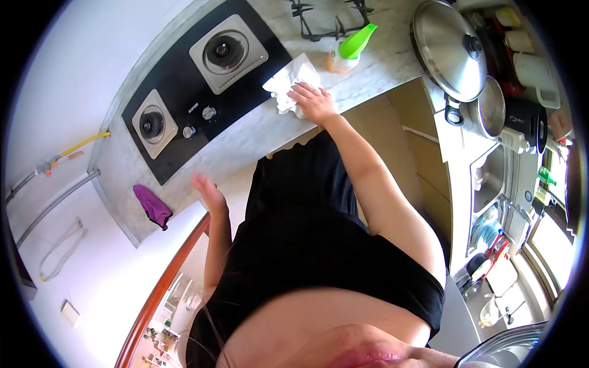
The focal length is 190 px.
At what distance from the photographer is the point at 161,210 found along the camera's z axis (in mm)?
733

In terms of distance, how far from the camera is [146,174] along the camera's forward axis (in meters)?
0.684

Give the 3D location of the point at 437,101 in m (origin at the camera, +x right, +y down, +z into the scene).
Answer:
(0.517, -0.310, 0.457)

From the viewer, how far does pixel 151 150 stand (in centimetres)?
62.2

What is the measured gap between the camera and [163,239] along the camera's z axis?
5.378 feet

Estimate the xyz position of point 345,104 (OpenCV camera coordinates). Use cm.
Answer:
(16.3, -25.7, 51.3)

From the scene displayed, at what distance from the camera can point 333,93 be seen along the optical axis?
0.496m

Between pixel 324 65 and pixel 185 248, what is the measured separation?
148.4 centimetres

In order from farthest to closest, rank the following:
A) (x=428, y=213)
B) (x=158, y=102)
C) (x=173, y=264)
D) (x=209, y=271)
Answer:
(x=428, y=213) → (x=173, y=264) → (x=158, y=102) → (x=209, y=271)

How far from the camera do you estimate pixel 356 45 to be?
252 millimetres

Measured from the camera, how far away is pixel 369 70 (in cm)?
45.3

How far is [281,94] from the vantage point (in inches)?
19.39

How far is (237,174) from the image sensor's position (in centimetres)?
144.5

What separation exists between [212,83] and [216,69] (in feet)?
0.163

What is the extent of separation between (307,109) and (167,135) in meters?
0.526

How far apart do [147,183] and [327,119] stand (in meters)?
0.838

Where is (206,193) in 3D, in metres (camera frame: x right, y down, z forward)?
(-0.212, 0.011, 0.438)

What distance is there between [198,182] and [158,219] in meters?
0.539

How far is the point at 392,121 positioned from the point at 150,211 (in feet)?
5.683

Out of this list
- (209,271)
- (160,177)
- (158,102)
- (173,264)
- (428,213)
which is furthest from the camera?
(160,177)

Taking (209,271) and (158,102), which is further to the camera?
(158,102)

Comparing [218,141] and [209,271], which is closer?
[209,271]
